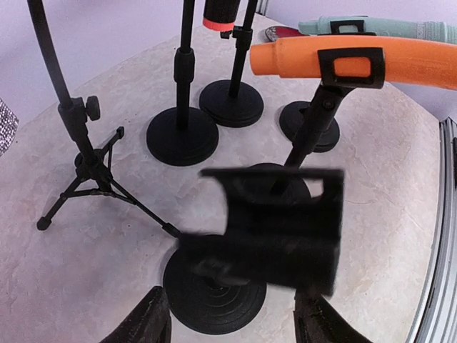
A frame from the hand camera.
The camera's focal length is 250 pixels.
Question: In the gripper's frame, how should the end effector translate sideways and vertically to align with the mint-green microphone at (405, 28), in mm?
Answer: To center the mint-green microphone at (405, 28) on the tool axis, the gripper moves 197 millimeters right and 143 millimeters up.

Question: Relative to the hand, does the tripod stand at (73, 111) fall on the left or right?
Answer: Looks like left.

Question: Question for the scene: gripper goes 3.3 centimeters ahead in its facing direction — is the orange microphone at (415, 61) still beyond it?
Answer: yes

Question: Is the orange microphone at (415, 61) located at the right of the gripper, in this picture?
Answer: yes

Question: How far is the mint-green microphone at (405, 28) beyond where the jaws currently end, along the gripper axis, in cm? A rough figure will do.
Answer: 19 centimeters from the fingertips.

